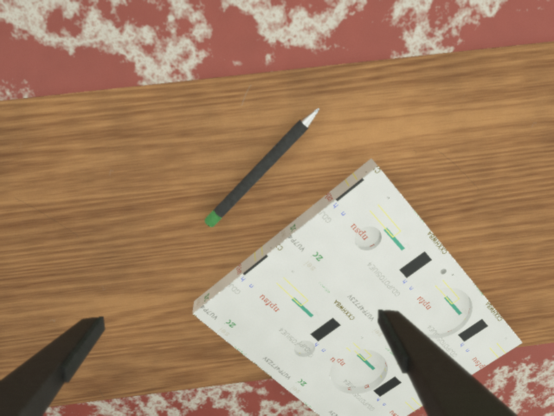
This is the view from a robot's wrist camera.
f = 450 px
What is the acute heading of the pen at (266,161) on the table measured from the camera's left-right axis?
47°.
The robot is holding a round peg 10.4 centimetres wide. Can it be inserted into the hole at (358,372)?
Nope.
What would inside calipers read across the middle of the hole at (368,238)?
2.0 centimetres.
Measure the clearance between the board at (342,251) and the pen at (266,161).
3.9 centimetres.
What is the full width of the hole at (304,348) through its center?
1.7 centimetres.
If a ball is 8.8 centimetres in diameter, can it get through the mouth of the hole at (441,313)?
Nope.
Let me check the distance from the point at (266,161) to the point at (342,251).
8.8 centimetres.
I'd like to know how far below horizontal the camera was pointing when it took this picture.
65°.
